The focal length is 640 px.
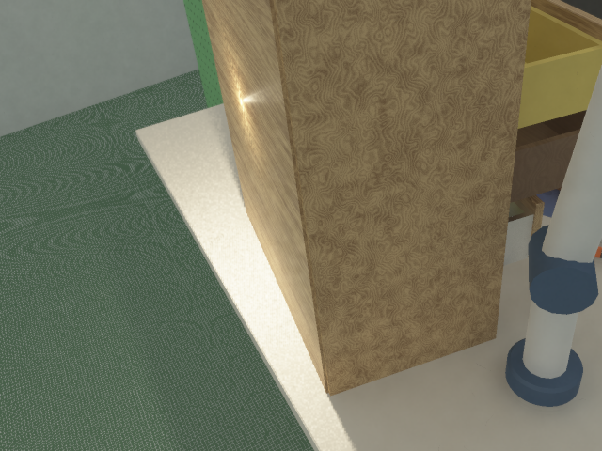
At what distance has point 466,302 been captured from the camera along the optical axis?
0.82m

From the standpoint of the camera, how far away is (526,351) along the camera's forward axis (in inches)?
31.11

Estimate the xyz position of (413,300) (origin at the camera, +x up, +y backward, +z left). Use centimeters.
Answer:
(-9.3, -79.0, -13.9)

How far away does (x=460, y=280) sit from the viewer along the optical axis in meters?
0.80

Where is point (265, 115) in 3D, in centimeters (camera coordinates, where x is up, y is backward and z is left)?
(12.1, -70.3, 3.9)

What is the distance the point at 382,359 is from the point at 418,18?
447mm

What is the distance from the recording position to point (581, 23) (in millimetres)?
722

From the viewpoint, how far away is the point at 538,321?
29.12 inches

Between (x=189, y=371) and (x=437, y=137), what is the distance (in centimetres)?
147.7

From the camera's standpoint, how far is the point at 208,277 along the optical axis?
228.3 cm

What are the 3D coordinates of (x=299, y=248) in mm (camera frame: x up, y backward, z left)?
(-26, -733, 2)

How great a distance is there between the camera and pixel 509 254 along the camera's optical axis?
0.83 metres

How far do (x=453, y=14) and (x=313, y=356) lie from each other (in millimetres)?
483

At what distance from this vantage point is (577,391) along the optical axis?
0.79 metres

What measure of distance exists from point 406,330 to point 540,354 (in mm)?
164

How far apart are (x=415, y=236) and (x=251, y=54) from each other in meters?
0.27

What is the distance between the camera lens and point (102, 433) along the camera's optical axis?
1.81 metres

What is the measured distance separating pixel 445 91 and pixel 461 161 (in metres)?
0.09
